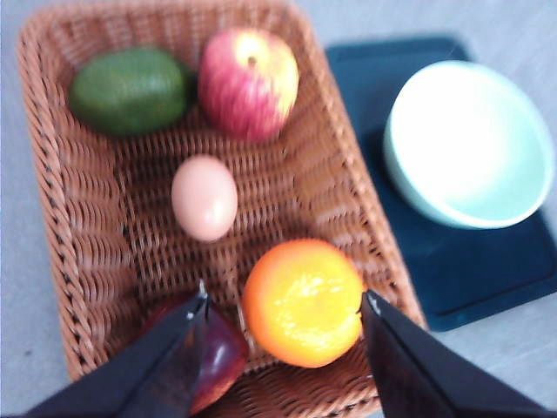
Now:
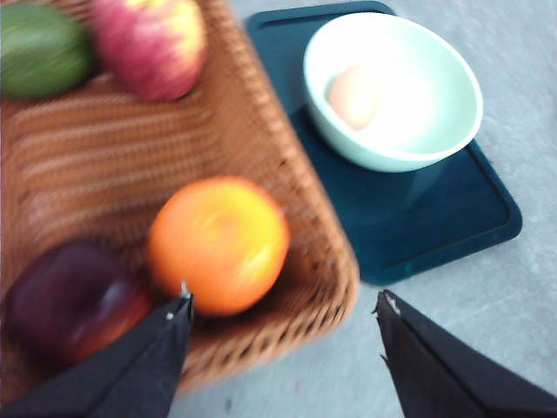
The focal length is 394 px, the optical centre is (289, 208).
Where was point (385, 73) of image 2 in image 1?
[457, 116]
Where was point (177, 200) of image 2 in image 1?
[274, 263]
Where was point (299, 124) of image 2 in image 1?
[369, 160]
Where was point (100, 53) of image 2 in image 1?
[201, 102]
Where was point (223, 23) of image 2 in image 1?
[315, 75]
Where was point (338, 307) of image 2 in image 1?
hidden
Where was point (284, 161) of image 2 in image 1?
[367, 222]
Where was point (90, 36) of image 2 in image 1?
[190, 80]
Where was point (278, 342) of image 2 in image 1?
[360, 407]
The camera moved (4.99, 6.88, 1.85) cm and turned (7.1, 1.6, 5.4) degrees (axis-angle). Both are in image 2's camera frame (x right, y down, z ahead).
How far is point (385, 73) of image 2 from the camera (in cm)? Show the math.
Same point in image 1: (457, 116)
Lens distortion: small
With the camera's turn undone = (457, 116) rotated by (-7.1, -1.6, -5.4) degrees = (434, 153)
Disparity in y = 153 - 73 = 80 px
Pixels from centre = 153 - 208 = -55 px
Depth = (focal length * move down - pixels from centre * move ahead) / disparity = (394 * 6.88 - (-55) * 1.85) / 80 = (2710.72 - (-101.75)) / 80 = 2812.47 / 80 = 35.2 cm
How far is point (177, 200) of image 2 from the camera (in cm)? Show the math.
Same point in image 1: (274, 263)
Lens distortion: small
With the camera's turn undone = (274, 263) rotated by (-7.1, -1.6, -5.4) degrees = (270, 316)
Disparity in y = 316 - 200 = 116 px
Pixels from centre = 316 - 208 = 108 px
Depth = (focal length * move down - pixels from centre * move ahead) / disparity = (394 * 6.88 - 108 * 1.85) / 116 = (2710.72 - 199.8) / 116 = 2510.92 / 116 = 21.6 cm
